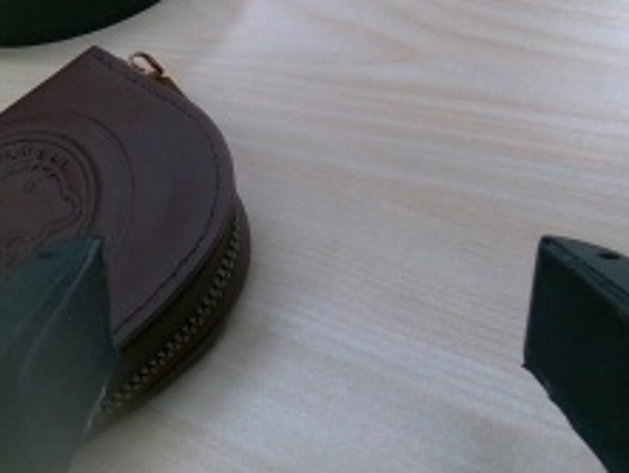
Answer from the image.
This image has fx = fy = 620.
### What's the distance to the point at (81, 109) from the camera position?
16 cm.

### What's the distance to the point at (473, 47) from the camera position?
20 cm.

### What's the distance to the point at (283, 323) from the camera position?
16 cm.

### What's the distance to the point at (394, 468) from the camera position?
14 cm.

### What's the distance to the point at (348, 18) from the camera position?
22 cm.

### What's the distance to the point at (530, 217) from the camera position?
17 cm.

